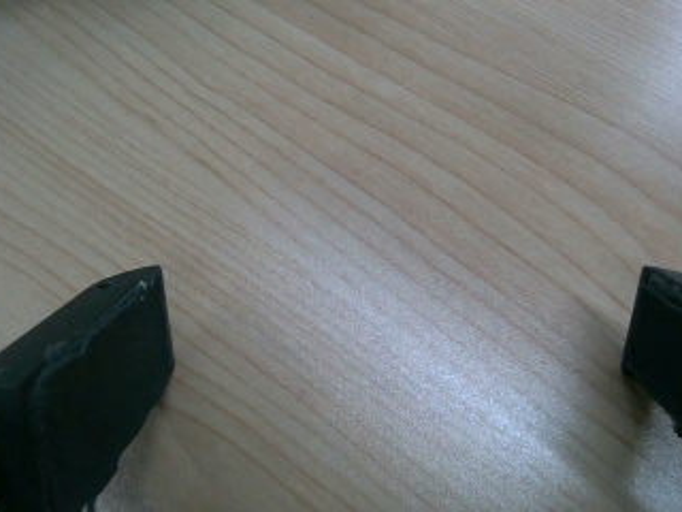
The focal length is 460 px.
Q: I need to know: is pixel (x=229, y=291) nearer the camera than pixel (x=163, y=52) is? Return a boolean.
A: true
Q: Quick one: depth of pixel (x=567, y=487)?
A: 3.4 inches
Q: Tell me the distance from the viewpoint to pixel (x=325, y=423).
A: 3.6 inches
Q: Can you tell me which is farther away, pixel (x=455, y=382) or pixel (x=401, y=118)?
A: pixel (x=401, y=118)
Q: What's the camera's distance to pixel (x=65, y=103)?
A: 5.2 inches
